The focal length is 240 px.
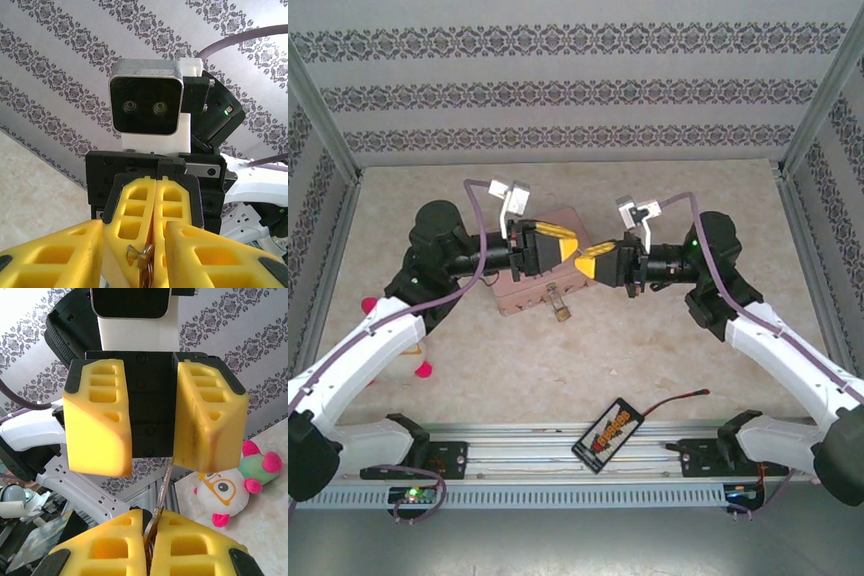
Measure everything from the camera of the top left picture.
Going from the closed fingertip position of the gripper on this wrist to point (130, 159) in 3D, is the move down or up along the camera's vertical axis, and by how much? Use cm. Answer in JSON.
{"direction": "up", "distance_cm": 2.4}

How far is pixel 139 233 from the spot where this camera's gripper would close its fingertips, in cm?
2.4

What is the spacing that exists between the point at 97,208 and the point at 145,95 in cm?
10.0

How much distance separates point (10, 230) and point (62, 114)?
370 mm

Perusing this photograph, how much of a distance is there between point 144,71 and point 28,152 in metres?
0.64

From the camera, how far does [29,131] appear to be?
0.74 meters

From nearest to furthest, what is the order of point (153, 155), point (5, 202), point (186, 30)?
1. point (153, 155)
2. point (5, 202)
3. point (186, 30)

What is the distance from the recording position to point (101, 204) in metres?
0.18

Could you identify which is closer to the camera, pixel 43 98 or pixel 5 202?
pixel 5 202

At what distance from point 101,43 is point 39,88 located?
232 mm

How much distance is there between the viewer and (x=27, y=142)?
0.76 m

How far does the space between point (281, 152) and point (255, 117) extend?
0.455 ft

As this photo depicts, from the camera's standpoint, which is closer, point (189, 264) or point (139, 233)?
point (189, 264)

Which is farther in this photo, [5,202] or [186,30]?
[186,30]

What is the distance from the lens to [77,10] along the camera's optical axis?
2.027ft

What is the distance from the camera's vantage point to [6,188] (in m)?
0.53

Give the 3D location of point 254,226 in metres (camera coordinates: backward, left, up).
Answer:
(-0.431, -0.200, -0.149)

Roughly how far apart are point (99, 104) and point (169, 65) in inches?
22.98

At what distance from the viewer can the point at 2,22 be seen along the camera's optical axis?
0.64m

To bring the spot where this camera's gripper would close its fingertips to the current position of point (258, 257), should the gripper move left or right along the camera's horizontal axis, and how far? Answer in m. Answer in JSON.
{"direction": "right", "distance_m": 0.035}

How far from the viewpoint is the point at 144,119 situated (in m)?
0.15

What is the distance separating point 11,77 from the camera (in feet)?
2.27

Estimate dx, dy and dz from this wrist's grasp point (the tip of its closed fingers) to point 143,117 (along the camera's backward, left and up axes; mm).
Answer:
(-57, -3, 52)

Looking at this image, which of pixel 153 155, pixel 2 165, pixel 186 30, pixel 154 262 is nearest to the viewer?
pixel 154 262

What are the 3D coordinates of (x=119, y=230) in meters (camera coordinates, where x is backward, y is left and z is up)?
(-0.120, 0.012, -0.044)

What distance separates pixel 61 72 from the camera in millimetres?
676

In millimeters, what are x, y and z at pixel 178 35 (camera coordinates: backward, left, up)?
(-622, -90, 283)
